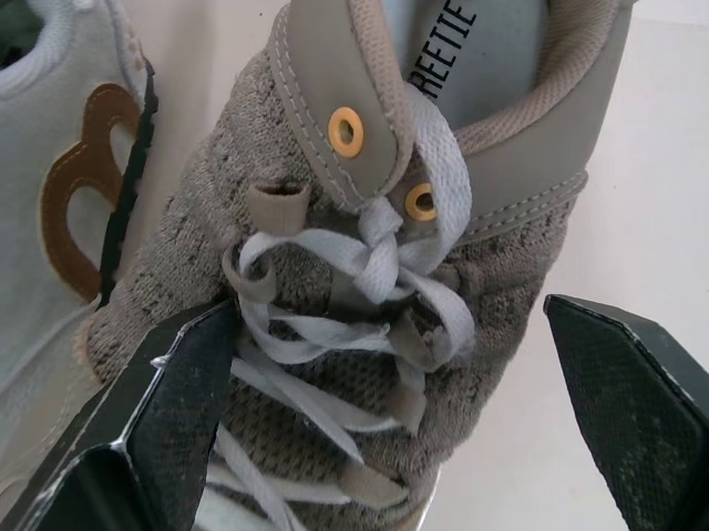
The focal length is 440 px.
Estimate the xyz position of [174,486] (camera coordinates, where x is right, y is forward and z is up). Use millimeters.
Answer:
(-27, 66, -33)

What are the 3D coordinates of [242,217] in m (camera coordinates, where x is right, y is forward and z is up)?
(-0.022, 0.087, 0.010)

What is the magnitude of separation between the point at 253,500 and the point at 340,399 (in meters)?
0.03

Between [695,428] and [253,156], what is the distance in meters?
0.08

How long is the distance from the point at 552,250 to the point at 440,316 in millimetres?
29

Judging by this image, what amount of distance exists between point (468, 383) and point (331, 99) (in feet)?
0.21

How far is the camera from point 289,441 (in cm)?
9.4

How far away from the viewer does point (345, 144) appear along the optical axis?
76 mm

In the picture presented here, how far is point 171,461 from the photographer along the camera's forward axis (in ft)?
0.21

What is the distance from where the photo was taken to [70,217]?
5.55 inches

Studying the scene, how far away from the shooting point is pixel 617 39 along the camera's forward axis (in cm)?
8.4

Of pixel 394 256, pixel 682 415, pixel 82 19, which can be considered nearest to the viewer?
pixel 682 415

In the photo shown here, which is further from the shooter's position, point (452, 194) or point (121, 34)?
point (121, 34)

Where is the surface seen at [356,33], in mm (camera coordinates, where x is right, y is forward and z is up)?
(1, 71, 39)

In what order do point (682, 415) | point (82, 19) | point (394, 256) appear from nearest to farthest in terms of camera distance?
point (682, 415)
point (394, 256)
point (82, 19)

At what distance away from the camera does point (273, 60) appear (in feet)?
0.27

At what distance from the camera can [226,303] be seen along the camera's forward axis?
9.2 cm

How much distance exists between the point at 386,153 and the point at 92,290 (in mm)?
119

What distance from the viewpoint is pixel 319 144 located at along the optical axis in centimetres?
7.9

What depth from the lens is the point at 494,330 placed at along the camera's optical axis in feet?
0.30

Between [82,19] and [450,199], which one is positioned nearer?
[450,199]

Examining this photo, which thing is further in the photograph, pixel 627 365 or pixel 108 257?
pixel 108 257
